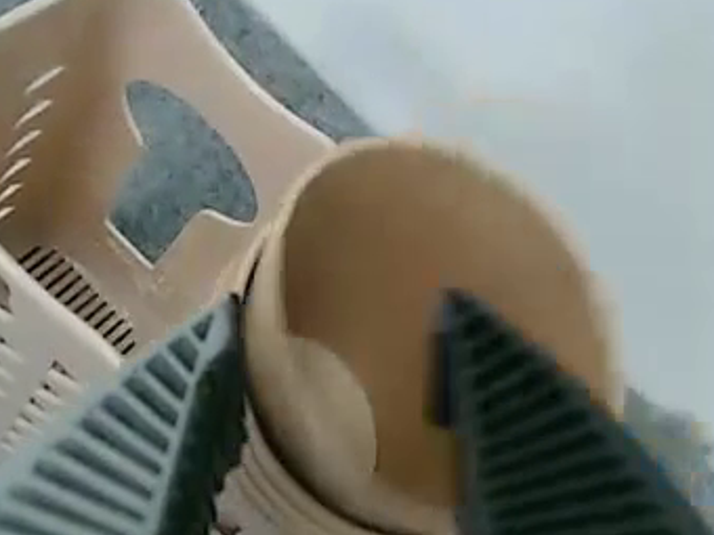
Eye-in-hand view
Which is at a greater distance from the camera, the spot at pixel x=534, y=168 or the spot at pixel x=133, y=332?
The spot at pixel x=534, y=168

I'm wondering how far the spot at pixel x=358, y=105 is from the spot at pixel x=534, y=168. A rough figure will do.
9 cm

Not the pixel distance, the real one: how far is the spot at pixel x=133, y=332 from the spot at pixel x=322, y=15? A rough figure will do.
17 cm

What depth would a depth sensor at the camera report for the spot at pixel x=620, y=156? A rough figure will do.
38 cm

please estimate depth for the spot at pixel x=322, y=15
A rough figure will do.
43 cm

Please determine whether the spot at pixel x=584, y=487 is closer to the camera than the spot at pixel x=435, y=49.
Yes

